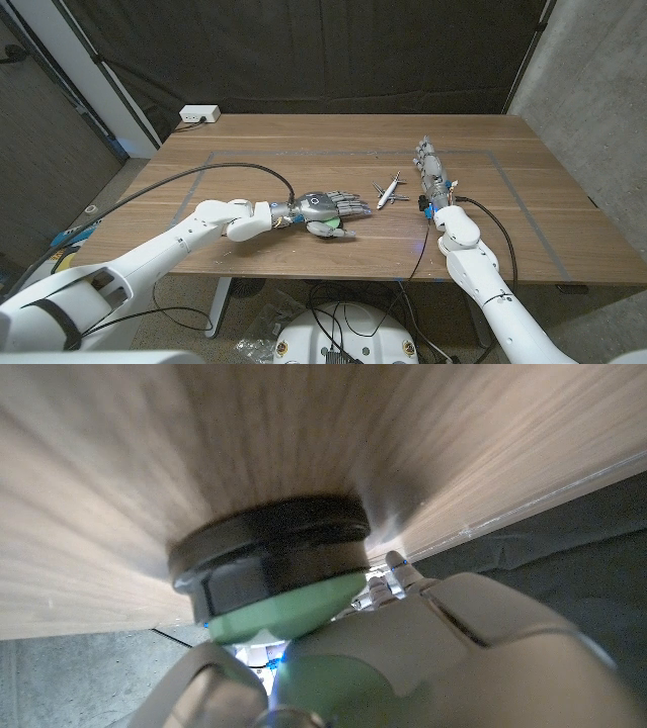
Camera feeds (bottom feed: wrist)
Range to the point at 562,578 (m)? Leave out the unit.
0.465

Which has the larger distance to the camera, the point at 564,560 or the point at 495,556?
point at 495,556

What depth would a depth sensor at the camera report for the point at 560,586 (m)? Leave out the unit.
0.471

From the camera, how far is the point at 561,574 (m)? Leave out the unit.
0.465

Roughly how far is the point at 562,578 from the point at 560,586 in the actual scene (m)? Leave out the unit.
0.018

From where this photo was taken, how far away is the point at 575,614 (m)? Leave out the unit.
0.458

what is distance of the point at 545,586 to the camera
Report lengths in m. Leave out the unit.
0.496

